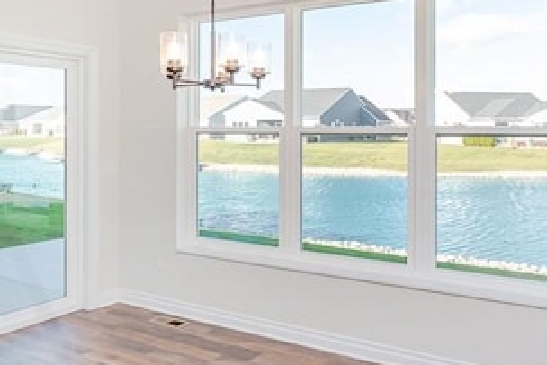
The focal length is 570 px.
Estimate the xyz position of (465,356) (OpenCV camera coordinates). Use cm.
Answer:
(115, 103, 341)

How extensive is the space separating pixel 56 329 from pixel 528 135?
141 inches

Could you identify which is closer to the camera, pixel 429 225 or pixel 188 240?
pixel 429 225

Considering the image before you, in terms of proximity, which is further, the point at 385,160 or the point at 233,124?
the point at 233,124

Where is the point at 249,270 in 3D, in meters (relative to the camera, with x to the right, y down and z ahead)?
(-0.17, 0.64, 4.29)

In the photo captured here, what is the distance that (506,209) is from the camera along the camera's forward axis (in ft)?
11.0

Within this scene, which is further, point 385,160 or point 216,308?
point 216,308

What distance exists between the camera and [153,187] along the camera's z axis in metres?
4.78

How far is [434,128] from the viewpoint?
354cm

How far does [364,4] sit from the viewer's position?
3.80 meters

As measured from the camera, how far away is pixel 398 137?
3716 millimetres

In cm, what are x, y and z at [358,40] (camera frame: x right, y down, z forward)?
(60, -99, 384)

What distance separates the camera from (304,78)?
4129 millimetres

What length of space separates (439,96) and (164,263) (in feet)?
8.52

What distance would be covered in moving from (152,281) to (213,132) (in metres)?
1.36

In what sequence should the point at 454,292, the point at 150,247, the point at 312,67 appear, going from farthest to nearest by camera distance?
the point at 150,247, the point at 312,67, the point at 454,292

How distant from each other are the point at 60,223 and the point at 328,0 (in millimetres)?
2801

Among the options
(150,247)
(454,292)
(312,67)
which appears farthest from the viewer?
(150,247)

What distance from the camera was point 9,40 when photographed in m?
4.17

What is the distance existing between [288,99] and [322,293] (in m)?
1.40

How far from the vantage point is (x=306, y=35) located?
4085 millimetres

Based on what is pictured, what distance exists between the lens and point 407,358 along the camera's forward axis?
3.61 meters

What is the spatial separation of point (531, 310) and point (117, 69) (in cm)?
369
